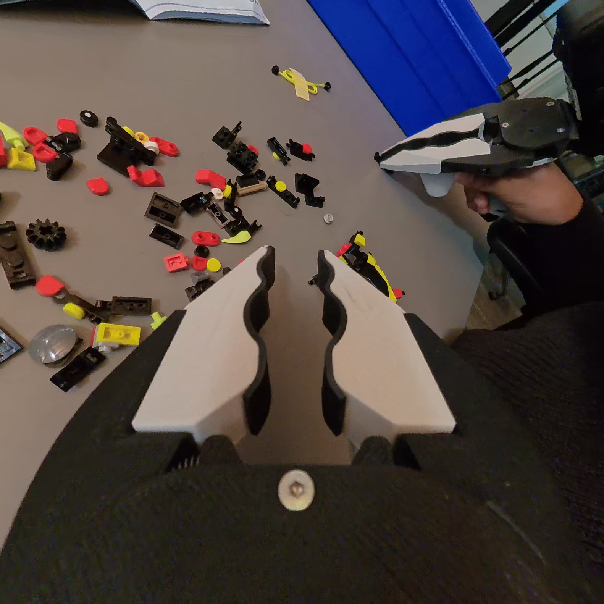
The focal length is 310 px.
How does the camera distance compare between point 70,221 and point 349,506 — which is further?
point 70,221

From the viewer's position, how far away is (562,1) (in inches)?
124.51

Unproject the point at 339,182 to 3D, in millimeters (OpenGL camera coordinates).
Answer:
(34, 110, -274)

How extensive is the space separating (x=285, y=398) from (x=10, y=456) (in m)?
0.116

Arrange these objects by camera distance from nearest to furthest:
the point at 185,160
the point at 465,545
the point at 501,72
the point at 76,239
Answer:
the point at 465,545 < the point at 76,239 < the point at 185,160 < the point at 501,72

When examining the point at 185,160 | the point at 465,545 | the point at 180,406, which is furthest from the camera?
the point at 185,160

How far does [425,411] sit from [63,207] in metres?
0.170

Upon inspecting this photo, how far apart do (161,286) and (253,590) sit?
14.0cm

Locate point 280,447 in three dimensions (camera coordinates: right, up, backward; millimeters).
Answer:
(-12, -78, -172)

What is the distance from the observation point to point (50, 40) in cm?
15.7

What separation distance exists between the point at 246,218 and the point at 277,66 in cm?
16.7

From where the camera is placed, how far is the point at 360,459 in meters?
0.060

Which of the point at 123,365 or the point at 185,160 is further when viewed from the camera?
the point at 185,160

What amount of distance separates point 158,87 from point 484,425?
24.3cm

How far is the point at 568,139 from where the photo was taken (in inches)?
9.67

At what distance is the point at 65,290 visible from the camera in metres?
0.129

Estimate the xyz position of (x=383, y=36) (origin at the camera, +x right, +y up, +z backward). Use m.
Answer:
(0.092, 0.301, -0.327)

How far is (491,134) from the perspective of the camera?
0.293 m

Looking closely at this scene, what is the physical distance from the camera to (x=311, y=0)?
13.33 inches

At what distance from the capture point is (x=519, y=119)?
0.882 feet

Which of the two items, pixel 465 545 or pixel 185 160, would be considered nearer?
pixel 465 545

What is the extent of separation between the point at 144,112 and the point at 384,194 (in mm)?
226

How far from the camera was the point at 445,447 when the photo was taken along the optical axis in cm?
6.2
